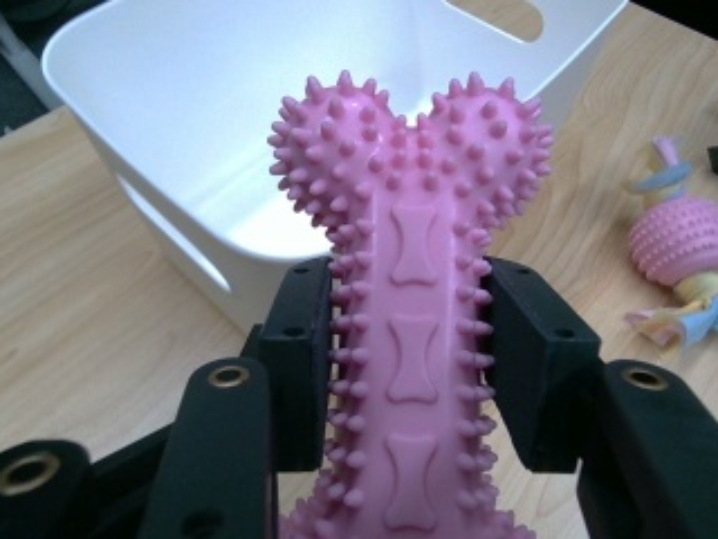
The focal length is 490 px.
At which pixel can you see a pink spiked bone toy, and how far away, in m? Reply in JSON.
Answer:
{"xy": [411, 326], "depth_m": 0.075}

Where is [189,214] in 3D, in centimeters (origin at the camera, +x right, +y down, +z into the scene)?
(-5.9, -1.9, 16.8)

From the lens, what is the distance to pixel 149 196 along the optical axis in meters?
0.195

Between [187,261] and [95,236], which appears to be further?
[95,236]

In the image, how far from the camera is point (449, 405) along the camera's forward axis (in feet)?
0.238

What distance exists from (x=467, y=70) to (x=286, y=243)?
18.6cm

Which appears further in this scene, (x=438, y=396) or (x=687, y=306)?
(x=687, y=306)

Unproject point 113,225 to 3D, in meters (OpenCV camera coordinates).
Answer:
(-0.172, -0.031, 0.341)

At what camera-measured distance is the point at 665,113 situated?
418mm

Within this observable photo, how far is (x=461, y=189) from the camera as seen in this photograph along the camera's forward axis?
8.2 cm

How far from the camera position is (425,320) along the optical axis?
0.248ft

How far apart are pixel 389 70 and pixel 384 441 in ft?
1.232

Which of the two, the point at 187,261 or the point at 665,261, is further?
the point at 665,261

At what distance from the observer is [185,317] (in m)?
0.307

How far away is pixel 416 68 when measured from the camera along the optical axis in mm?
390

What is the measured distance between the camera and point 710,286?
292 millimetres

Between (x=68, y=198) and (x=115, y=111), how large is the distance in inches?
5.20

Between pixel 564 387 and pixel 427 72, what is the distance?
363 millimetres
